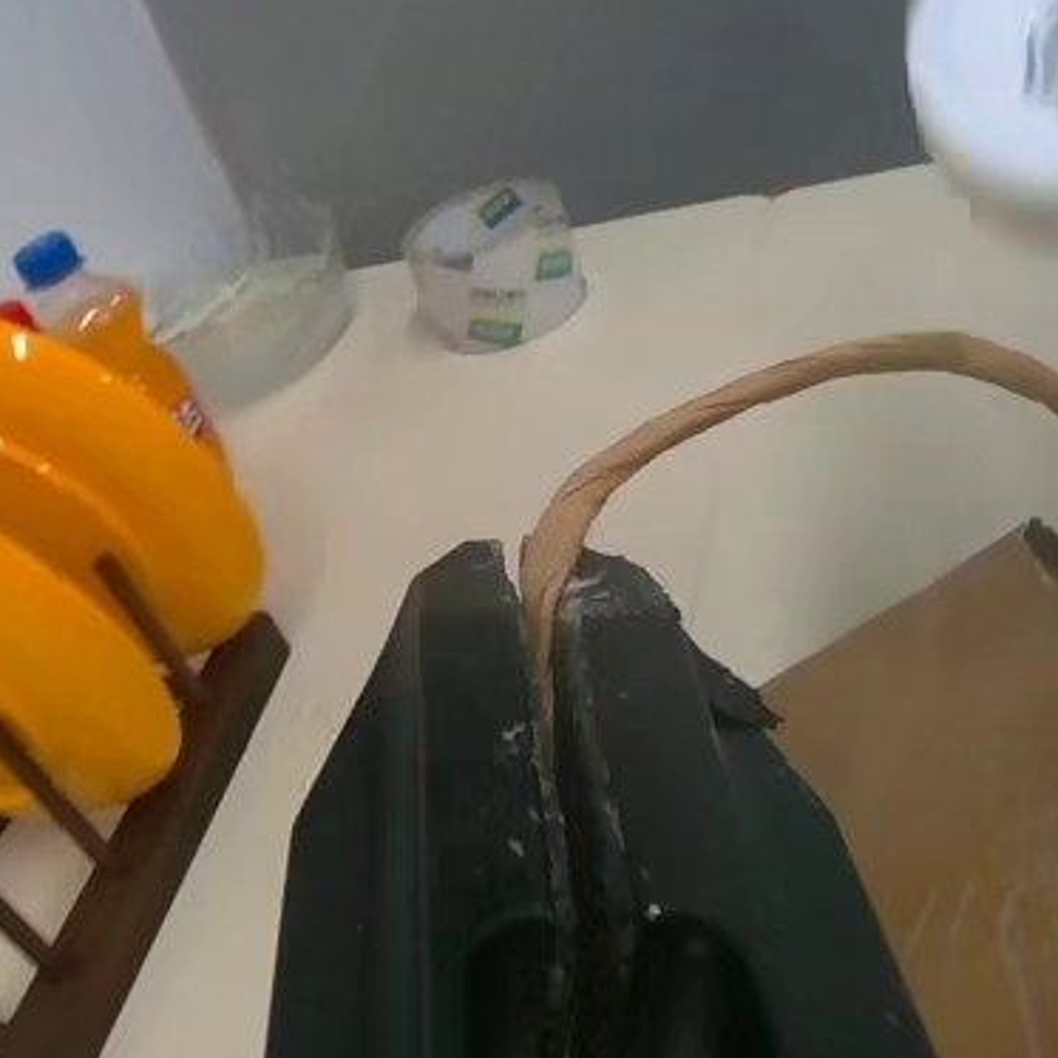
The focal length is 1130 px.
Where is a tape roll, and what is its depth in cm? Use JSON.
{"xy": [489, 262], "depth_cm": 57.9}
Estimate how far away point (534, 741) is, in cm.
6.7
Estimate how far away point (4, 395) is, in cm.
34.0
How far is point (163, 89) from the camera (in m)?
0.798
